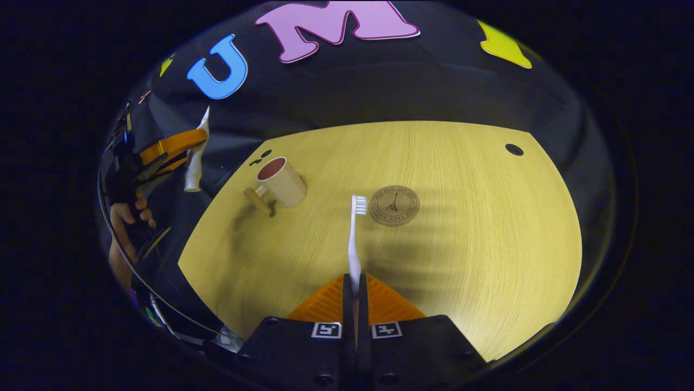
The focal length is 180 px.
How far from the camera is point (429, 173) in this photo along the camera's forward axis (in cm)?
32.4

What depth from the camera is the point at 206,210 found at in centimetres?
48.8

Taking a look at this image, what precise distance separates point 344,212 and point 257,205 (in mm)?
182

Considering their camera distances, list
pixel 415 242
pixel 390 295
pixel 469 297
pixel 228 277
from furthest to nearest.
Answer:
pixel 228 277, pixel 415 242, pixel 469 297, pixel 390 295

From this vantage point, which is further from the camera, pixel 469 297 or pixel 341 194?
pixel 341 194

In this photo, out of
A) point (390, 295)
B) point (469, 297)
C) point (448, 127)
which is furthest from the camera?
point (448, 127)

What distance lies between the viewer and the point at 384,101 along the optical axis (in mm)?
424

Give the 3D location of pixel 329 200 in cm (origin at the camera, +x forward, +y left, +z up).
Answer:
(35.5, 3.8, 0.0)

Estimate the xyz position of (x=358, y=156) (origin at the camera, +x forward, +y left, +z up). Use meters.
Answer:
(0.428, -0.026, 0.127)

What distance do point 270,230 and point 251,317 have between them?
22.0cm

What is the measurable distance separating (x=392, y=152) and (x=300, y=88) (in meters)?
0.35

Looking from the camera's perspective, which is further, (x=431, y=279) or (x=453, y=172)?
(x=453, y=172)

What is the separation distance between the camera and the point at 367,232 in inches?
11.10

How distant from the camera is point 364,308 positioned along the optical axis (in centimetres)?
8.8

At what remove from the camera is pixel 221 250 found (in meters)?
0.35

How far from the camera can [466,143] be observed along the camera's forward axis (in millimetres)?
350

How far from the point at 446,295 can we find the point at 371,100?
1.787 feet

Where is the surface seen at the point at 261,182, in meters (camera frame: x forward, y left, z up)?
(0.309, 0.169, 0.040)

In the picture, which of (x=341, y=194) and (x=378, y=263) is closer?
(x=378, y=263)

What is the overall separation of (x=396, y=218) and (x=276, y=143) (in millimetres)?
627

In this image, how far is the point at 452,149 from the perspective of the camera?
1.156 feet

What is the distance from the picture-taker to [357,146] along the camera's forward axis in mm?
462

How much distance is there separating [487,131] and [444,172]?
0.906 feet
